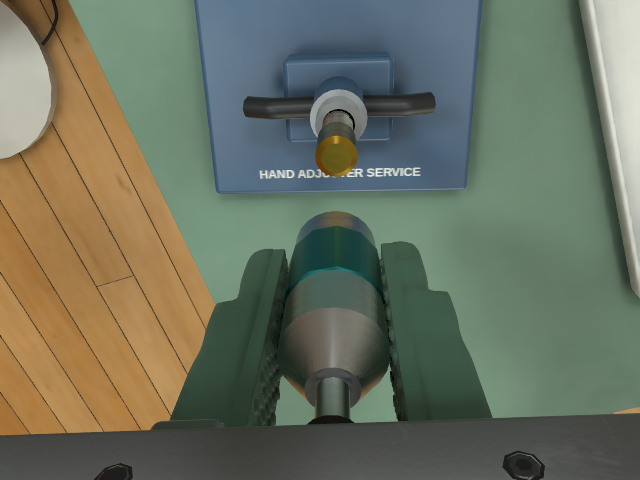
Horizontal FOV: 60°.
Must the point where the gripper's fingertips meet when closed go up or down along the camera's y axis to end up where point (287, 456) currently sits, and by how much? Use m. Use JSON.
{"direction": "down", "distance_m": 0.017}

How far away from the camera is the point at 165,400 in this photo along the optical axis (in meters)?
1.427

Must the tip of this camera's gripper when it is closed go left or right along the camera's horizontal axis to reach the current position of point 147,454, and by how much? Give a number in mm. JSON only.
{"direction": "left", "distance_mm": 27}

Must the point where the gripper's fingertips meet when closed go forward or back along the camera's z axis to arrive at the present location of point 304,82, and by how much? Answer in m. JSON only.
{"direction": "forward", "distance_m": 0.097}

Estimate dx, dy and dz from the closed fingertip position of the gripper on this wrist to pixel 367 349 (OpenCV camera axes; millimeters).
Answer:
(6, 13, -44)

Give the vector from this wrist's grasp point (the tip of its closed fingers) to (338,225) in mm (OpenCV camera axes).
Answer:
(1, -15, 1)

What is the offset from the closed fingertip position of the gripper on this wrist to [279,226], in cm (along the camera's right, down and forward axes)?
(-2.9, -1.9, 17.2)

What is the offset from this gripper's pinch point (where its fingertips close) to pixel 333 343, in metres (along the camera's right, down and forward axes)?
(-0.002, 0.011, -0.046)

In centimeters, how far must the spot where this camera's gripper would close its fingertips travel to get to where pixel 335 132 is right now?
5.1

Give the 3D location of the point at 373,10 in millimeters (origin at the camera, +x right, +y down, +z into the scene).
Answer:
(26, -111, 268)

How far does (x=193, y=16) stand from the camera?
0.941ft

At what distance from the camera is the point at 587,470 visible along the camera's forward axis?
0.065m

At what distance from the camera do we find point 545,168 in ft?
1.035

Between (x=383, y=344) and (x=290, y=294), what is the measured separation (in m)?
0.028

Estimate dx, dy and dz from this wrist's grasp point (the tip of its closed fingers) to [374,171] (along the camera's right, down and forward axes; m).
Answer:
(0.025, -0.048, 0.139)

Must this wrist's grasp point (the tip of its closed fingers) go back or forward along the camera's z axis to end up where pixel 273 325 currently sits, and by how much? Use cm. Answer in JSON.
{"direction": "back", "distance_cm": 3.7}

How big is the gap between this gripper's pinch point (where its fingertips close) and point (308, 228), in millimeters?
17

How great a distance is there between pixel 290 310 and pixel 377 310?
20 millimetres

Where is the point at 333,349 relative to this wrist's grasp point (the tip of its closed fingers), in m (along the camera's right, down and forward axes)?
(-0.002, 0.013, -0.047)

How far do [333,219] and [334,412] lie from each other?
74 millimetres
